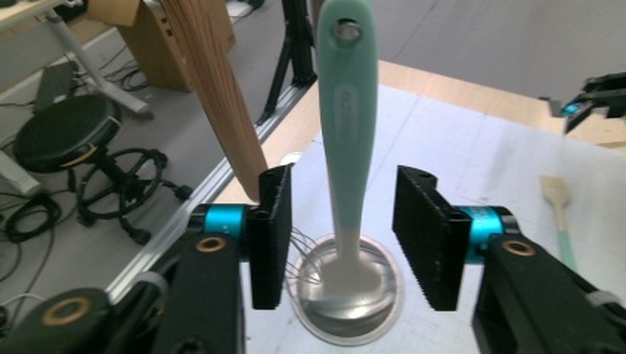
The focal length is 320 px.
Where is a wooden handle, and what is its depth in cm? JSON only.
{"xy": [216, 86], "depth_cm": 11.8}
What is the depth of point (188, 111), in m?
1.607
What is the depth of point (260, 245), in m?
0.078
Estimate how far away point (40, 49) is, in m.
1.442
